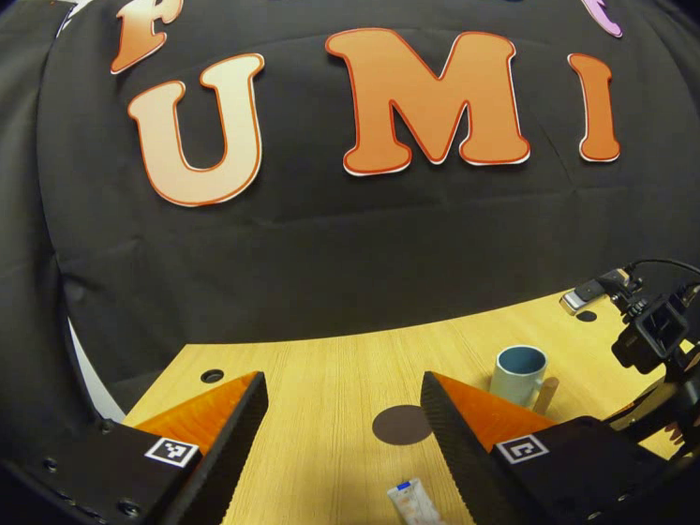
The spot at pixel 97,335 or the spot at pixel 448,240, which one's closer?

The spot at pixel 448,240.

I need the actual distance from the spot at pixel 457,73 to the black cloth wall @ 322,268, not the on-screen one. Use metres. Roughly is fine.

Approx. 0.53 meters.

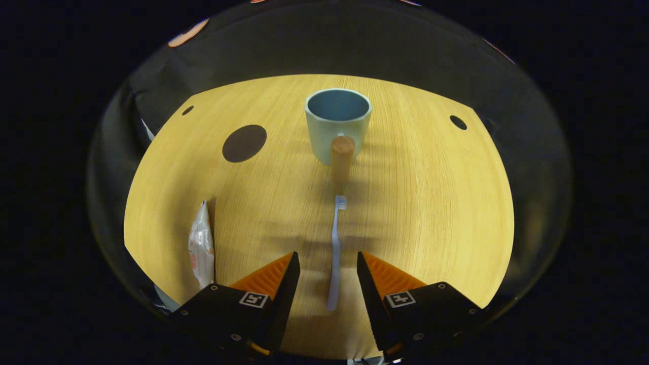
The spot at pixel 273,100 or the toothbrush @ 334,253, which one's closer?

The toothbrush @ 334,253.

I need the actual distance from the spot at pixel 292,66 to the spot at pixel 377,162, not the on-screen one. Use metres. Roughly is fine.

Approx. 0.38 meters.

